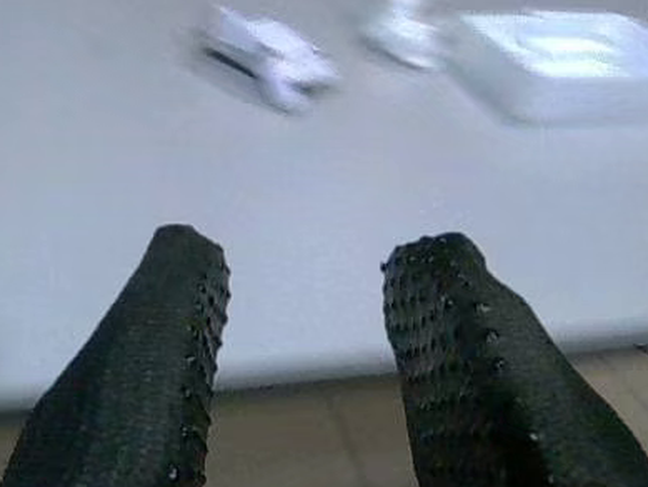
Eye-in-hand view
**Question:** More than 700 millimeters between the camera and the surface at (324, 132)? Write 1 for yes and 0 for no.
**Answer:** 0

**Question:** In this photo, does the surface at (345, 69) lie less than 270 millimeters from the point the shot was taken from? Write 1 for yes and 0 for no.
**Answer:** 0

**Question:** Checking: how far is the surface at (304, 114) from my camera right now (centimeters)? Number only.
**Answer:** 38.3

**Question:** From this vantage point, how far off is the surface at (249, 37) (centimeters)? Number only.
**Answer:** 40.4

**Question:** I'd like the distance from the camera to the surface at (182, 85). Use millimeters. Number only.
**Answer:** 396

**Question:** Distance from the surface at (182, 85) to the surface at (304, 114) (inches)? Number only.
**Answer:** 3.0

